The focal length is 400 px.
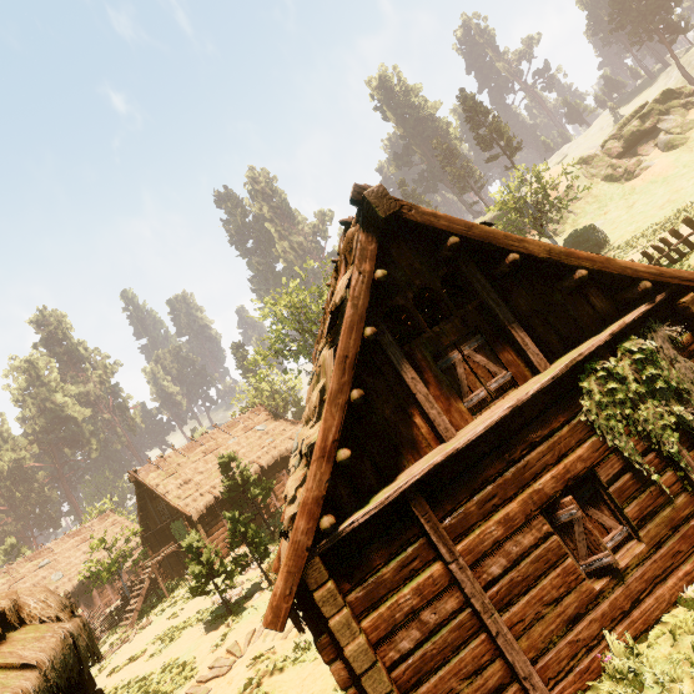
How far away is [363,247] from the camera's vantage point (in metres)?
6.57

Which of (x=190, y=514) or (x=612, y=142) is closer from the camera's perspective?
(x=190, y=514)

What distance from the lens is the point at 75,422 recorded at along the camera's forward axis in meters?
74.6

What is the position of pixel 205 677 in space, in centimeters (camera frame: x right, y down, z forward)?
(-437, 1009, 1258)

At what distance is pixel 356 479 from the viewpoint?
20.8ft

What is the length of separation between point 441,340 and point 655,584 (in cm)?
475

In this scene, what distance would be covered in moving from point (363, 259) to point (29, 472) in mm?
85717

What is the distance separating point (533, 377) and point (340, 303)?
11.8 feet

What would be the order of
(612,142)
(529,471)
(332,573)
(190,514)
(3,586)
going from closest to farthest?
(332,573), (529,471), (190,514), (3,586), (612,142)

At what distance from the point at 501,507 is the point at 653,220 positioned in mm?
36415

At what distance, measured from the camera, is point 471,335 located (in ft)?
23.4

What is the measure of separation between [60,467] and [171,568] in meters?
57.9

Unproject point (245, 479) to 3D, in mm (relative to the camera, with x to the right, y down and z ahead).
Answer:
(-6427, 8265, 25241)

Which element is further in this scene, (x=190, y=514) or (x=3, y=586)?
(x=3, y=586)

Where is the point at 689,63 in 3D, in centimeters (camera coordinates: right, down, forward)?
(6131, -5111, 7159)

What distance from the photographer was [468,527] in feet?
20.0

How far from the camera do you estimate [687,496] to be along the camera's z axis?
6618 millimetres

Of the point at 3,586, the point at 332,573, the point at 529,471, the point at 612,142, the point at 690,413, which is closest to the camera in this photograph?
the point at 332,573

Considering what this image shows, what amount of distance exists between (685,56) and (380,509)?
353ft

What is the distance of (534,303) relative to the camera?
7356 mm

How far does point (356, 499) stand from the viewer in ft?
20.6

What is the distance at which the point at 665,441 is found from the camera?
6630mm

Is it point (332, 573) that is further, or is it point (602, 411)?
point (602, 411)
